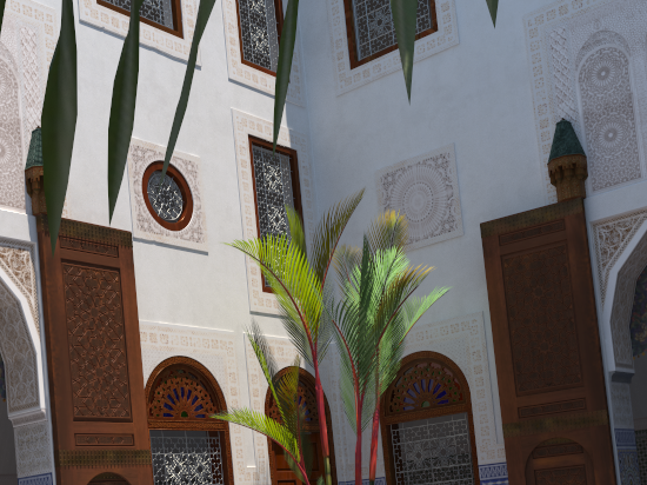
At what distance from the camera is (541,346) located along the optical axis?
5637 millimetres

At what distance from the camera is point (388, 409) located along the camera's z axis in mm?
6308

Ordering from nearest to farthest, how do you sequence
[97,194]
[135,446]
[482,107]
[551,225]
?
[135,446] → [97,194] → [551,225] → [482,107]

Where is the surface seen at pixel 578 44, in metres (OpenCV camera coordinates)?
(1.35, -1.02, 5.92)

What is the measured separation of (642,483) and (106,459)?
14.5 feet

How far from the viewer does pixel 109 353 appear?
16.6 ft

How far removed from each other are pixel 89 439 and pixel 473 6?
3376 millimetres

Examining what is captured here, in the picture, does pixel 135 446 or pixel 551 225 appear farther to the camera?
pixel 551 225

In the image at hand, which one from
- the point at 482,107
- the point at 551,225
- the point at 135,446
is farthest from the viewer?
the point at 482,107

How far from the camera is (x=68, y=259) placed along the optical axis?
5.00m

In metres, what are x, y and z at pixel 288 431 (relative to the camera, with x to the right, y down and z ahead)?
(-0.17, 0.93, 5.05)

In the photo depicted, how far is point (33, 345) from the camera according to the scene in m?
4.76

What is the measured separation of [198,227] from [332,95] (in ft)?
5.03

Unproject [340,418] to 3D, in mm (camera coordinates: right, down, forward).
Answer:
(113, 1105, 6488)

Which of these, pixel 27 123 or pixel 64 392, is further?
pixel 27 123

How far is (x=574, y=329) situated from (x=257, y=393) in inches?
70.6

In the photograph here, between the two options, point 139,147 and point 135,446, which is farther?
point 139,147

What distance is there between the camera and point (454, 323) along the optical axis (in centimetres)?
610

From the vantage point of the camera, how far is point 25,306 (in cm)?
478

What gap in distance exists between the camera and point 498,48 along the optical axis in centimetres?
623

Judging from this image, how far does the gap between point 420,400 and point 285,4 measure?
2753mm

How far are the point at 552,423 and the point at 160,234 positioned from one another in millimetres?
2331

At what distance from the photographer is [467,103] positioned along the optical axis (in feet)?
20.7
